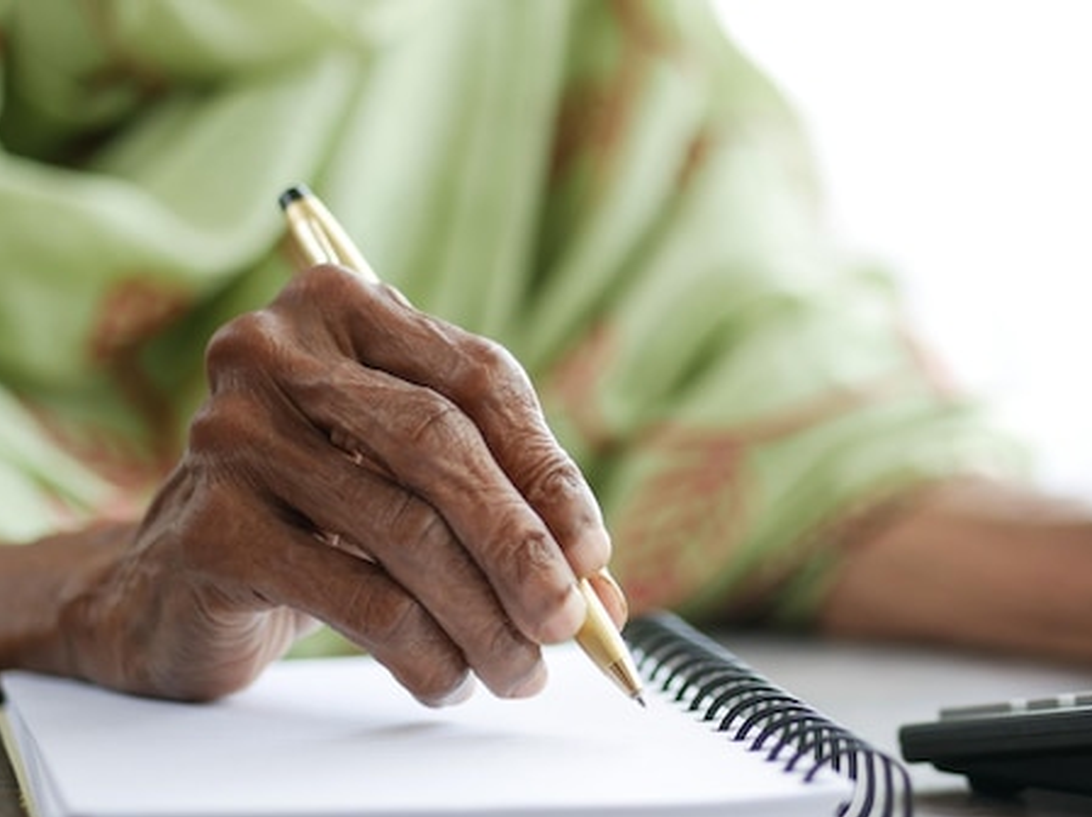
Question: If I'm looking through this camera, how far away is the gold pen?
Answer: 580 millimeters

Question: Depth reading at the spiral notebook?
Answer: 482 millimeters

